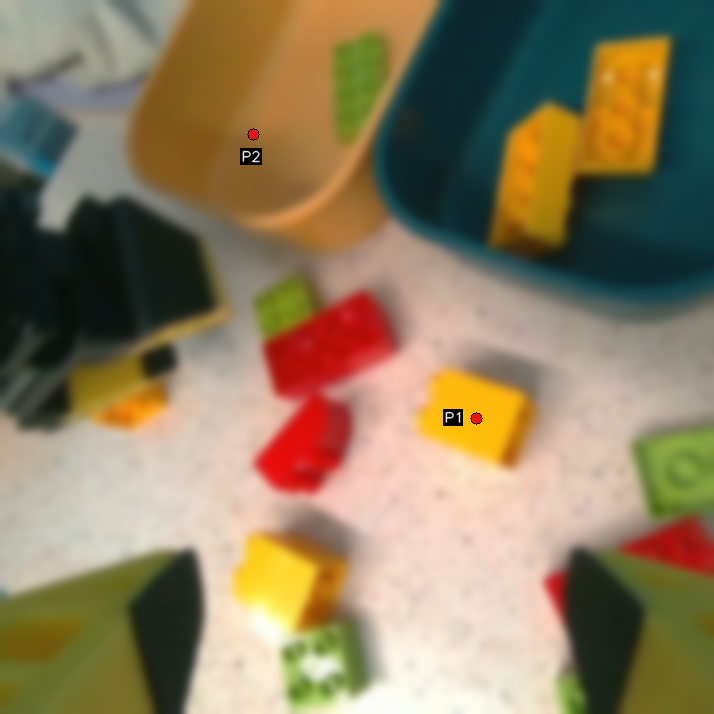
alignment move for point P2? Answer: 8.1 centimetres to the left; 3.9 centimetres up
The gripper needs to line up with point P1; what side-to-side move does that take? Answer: 4.1 centimetres to the right
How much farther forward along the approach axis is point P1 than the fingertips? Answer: 14.1 centimetres
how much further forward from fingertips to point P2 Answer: 33.5 centimetres
